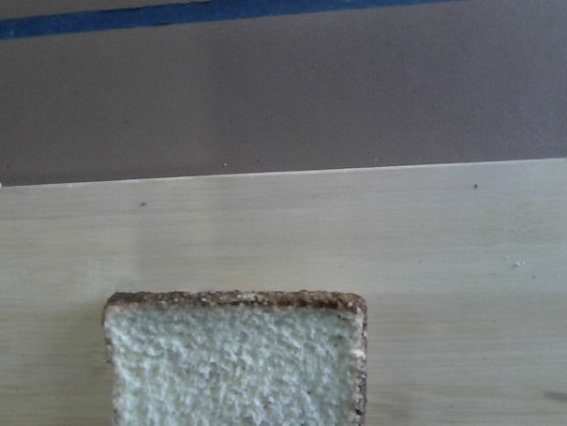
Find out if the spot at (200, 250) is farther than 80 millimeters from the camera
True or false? true
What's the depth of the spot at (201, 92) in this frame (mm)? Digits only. 205
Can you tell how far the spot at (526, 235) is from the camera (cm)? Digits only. 17.8
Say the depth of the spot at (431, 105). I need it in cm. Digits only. 19.6
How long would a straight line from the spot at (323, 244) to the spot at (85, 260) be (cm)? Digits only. 10.6
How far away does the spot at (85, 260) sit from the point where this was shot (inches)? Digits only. 7.6
